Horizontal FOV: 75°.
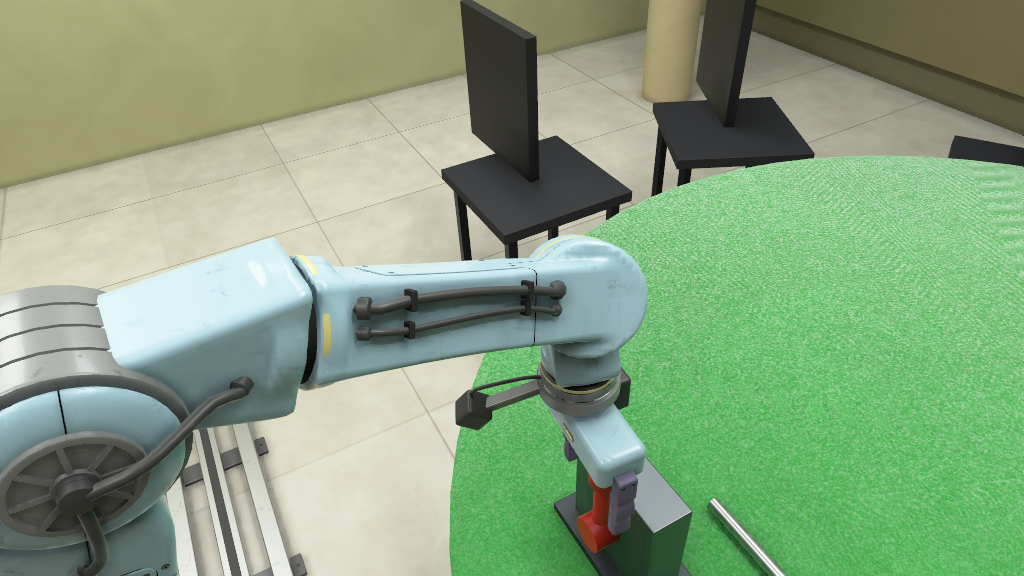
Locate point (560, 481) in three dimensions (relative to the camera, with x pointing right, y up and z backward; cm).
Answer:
(6.4, -25.7, -89.4)

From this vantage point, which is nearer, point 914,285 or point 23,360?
point 23,360

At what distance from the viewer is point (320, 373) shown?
34.7 cm

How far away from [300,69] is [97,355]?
11.769 ft

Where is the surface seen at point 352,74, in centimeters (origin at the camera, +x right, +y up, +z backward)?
(-87.6, 117.3, -369.4)

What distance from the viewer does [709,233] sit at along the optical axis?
131.4cm

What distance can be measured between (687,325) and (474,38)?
53.45 inches

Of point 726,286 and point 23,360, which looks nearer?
point 23,360

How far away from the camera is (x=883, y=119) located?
3.338 meters

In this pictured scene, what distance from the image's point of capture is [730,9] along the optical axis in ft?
7.208

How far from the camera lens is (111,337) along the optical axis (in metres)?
0.305

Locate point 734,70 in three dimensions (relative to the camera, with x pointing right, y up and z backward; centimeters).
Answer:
(72.6, 71.0, -219.4)

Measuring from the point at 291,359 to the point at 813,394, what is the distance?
2.843 feet

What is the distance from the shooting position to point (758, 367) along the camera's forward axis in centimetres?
103.6

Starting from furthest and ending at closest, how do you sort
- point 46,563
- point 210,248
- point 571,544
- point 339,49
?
1. point 339,49
2. point 210,248
3. point 571,544
4. point 46,563

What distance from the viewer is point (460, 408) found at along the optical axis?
556 mm

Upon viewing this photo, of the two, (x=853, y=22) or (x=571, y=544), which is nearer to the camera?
(x=571, y=544)

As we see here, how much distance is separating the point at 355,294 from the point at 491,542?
57.2cm

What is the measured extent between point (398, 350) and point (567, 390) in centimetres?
19.1

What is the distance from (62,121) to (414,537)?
2.753m

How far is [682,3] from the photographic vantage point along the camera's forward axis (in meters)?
3.238

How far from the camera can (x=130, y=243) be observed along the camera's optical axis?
2.779m

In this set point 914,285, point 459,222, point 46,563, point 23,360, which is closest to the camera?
point 23,360
